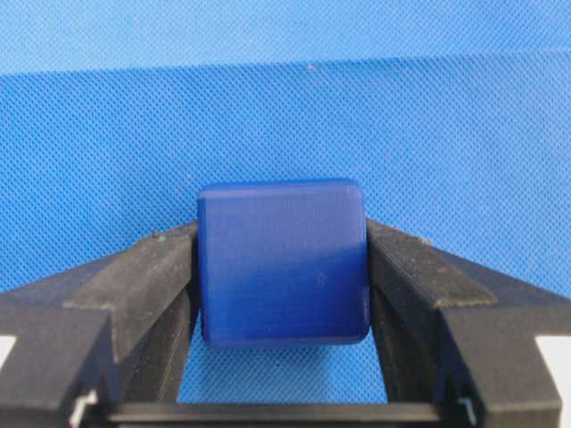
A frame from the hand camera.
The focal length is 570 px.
the blue block at x=282, y=261 camera depth - 138 mm
spatial distance the blue block at x=282, y=261 to the bright blue cloth at x=446, y=135 - 77 mm
the bright blue cloth at x=446, y=135 depth - 181 mm
